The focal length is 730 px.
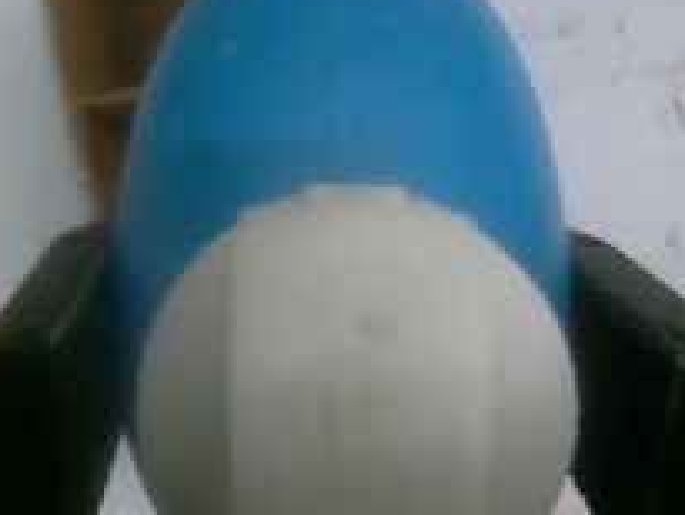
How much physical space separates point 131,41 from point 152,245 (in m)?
0.355

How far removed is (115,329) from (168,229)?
16mm

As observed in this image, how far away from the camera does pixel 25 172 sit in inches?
16.53

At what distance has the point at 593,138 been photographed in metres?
0.443

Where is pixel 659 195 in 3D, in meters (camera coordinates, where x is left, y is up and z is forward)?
(-0.184, 0.037, 0.450)

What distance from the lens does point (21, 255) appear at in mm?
426

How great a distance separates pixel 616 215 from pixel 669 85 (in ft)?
0.263

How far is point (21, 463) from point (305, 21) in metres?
0.055

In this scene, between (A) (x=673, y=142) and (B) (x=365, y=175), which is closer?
(B) (x=365, y=175)

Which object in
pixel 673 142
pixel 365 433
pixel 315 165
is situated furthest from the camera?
pixel 673 142

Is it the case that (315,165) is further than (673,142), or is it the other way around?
(673,142)

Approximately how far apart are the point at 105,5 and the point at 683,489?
0.352m

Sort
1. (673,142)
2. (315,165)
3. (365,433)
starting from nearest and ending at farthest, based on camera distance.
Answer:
1. (365,433)
2. (315,165)
3. (673,142)

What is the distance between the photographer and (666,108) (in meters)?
0.444

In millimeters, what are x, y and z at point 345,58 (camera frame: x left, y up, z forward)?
(0, 21, 76)

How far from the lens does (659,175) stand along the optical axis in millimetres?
449

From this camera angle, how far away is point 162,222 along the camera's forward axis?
0.077 meters

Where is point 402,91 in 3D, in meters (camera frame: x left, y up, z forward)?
(-0.006, 0.017, 0.075)

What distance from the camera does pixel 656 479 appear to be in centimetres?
7.7

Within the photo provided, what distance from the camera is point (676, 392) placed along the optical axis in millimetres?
72

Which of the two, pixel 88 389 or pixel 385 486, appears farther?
pixel 88 389

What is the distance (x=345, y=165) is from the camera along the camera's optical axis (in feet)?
0.232

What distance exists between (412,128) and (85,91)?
24.0 centimetres
